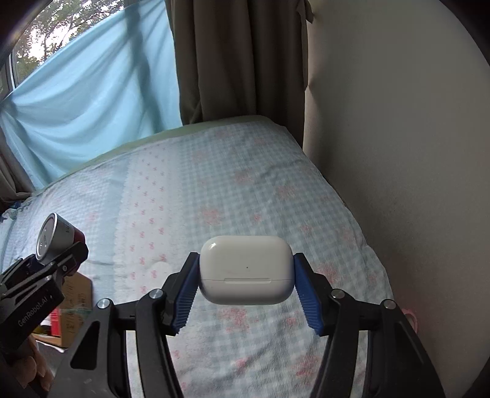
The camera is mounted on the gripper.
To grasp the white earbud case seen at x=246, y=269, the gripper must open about 51 millimetres.
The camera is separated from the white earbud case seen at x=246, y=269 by 95 millimetres.
